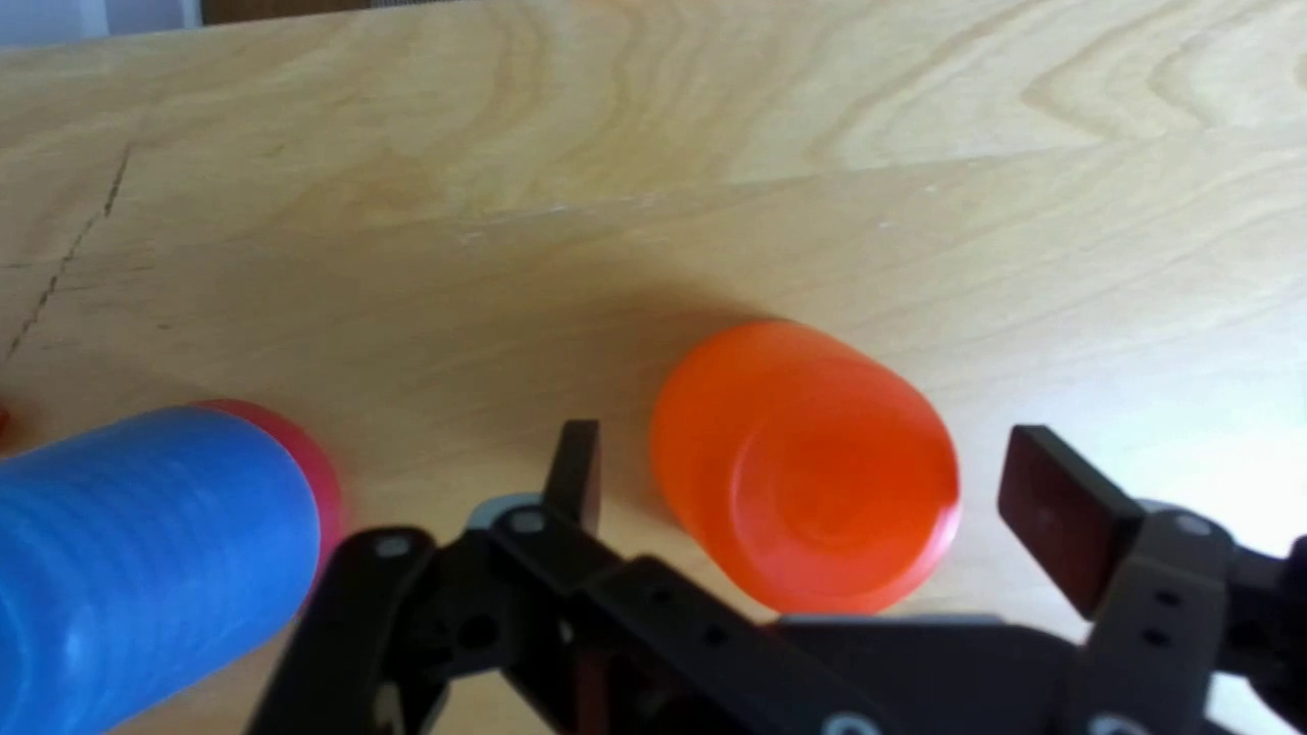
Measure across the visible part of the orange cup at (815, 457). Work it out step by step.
Actual size ~ 5.6 cm
Edge pixels: (710, 556), (902, 378)
Apparent size = sqrt((902 - 710)**2 + (556 - 378)**2) = 262 px
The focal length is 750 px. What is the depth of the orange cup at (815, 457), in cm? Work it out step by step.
Distance = focal length * actual size / apparent size = 750 * 5.6 / 262 = 16.0 cm
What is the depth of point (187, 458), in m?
0.187
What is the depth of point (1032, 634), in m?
0.095
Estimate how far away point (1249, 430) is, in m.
0.242
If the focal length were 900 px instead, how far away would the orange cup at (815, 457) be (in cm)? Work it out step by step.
Distance = focal length * actual size / apparent size = 900 * 5.6 / 262 = 19.2 cm
